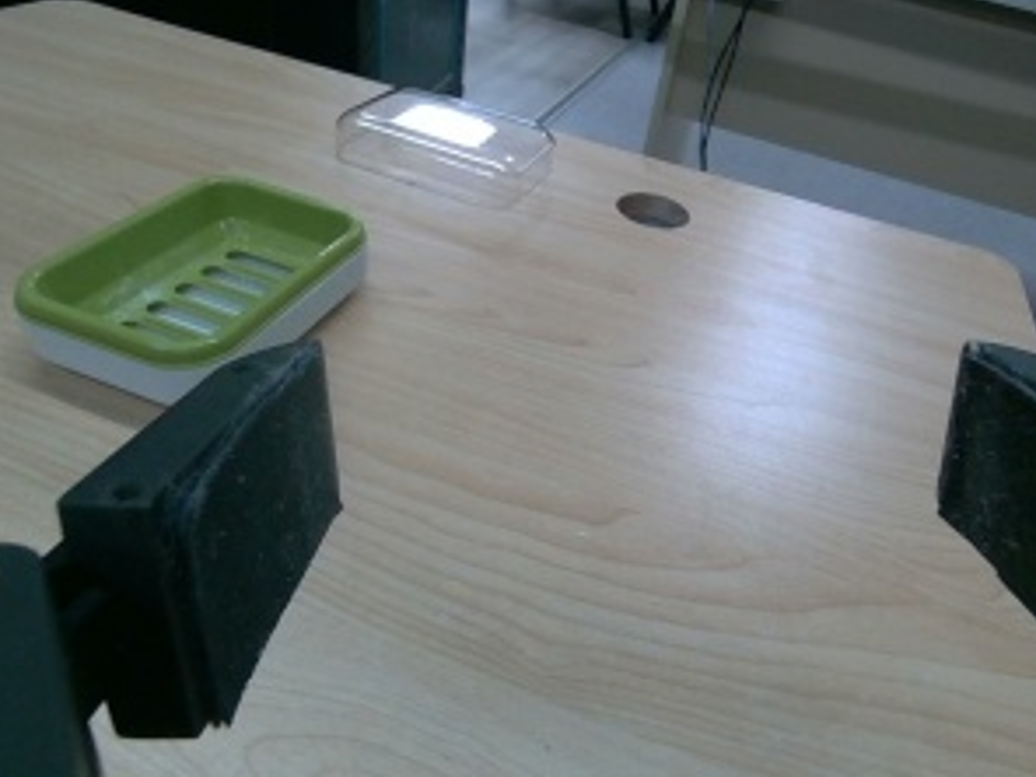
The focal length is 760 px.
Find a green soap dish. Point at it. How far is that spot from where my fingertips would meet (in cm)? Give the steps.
Where the fingertips would meet: at (657, 400), depth ≈ 11.2 cm
Green soap dish: at (204, 281), depth ≈ 35.3 cm
Forward = object depth − fingertip depth = 35.3 − 11.2 = 24.1 cm
Right of the fingertips ≈ -19.2 cm
Down from the fingertips ≈ -4.1 cm
Distance = √(forward² + right² + down²) = √(24.1² + (-19.2)² + (-4.1)²) = 31.1 cm
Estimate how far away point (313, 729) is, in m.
0.21
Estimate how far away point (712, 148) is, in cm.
161.7
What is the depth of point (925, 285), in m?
0.48
